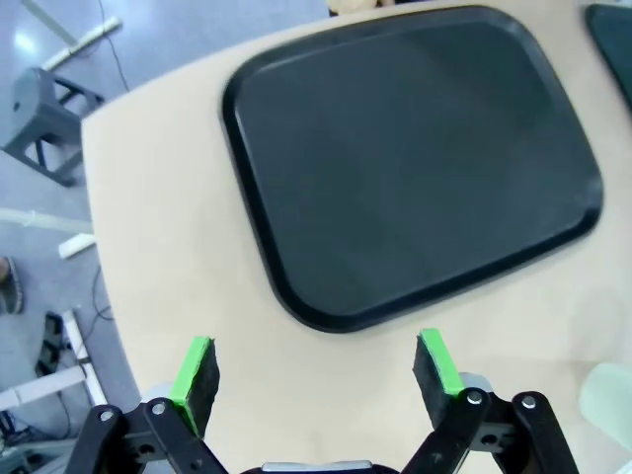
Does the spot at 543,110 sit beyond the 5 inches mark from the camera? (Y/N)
Y.

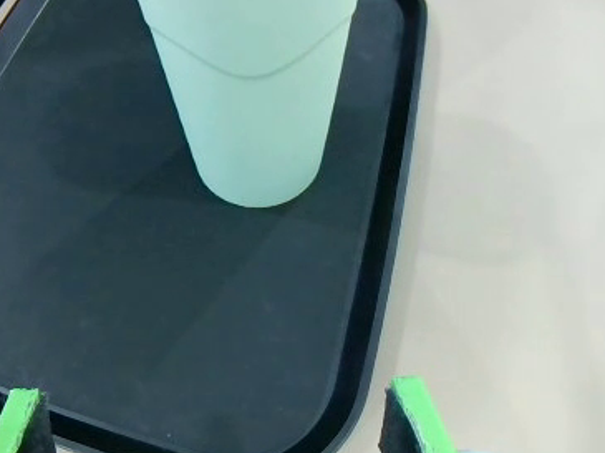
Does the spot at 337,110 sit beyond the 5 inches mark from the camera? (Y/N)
Y.

